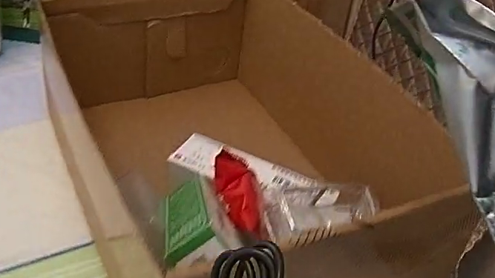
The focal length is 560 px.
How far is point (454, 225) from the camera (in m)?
0.318
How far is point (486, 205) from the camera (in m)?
0.186
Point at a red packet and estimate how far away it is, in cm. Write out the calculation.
Location: (237, 188)
Edge pixels: (231, 153), (244, 233)
Size in the image = √((244 - 231)² + (233 - 153)²) = 81 px
Real size ≈ 5.6 cm
Distance from the camera = focal length · real size / size in the image = 560 · 5.6 / 81 = 38.7 cm
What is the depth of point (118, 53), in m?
0.510
